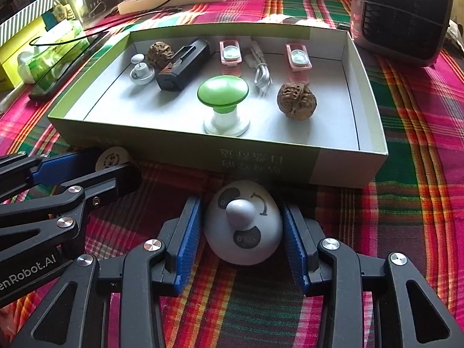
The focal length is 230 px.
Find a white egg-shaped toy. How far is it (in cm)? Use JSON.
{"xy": [243, 223], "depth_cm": 9.9}
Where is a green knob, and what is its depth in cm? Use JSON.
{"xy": [220, 92], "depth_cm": 14.4}
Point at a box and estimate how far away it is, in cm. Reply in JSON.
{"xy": [266, 147], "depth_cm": 11.3}
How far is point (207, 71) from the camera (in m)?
0.21
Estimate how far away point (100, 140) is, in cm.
14.7
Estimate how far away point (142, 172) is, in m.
0.15
